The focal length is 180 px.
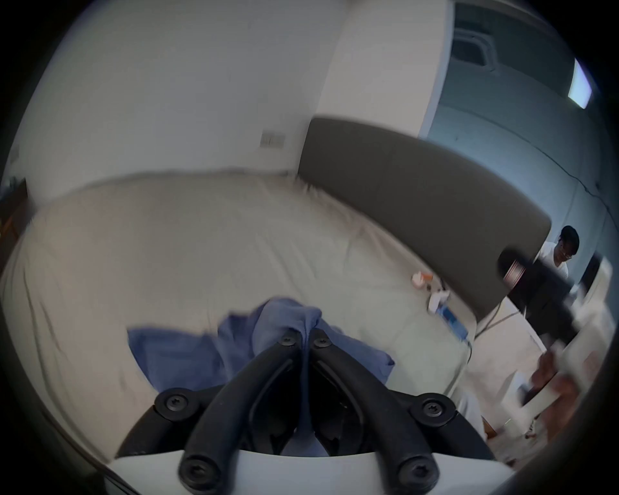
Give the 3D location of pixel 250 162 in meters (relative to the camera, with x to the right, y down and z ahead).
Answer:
(-0.416, -0.602, 1.156)

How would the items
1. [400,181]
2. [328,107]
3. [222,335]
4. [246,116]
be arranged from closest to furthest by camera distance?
1. [222,335]
2. [400,181]
3. [246,116]
4. [328,107]

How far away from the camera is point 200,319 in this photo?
29.5cm

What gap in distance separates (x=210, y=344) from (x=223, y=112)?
1.20 metres

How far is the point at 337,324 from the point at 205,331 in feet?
0.89

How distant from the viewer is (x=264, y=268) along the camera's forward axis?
45.9 centimetres

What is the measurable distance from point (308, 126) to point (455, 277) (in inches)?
52.66

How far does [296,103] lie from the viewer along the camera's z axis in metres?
1.03

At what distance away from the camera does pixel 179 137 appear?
2.539 ft

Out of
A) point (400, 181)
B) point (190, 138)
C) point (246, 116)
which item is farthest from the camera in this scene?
point (246, 116)

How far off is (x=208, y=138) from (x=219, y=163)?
192mm

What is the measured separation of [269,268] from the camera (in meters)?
0.46

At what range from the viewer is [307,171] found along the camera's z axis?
123.7 centimetres

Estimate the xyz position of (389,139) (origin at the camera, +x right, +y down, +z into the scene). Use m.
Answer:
(0.373, -0.512, 0.713)

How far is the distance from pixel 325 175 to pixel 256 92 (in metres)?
0.72

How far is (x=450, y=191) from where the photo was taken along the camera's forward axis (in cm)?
55.0

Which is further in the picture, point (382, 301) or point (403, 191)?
point (403, 191)

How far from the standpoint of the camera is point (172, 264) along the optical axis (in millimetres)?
371

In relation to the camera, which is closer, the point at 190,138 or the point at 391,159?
the point at 391,159

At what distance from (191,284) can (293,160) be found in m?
1.25

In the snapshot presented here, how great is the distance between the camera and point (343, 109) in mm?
945

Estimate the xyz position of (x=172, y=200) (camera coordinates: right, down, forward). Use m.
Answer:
(-0.563, -0.198, 0.600)

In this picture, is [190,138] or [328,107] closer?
[190,138]
